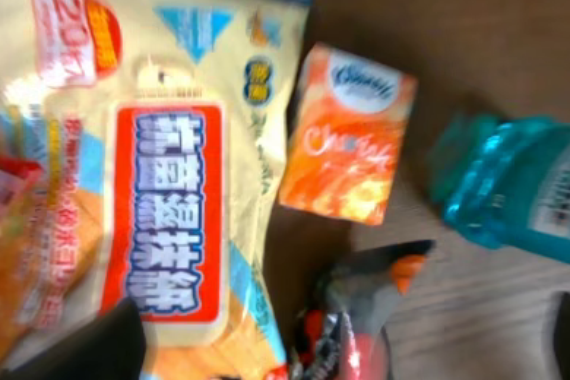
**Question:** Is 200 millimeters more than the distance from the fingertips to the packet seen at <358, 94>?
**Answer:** yes

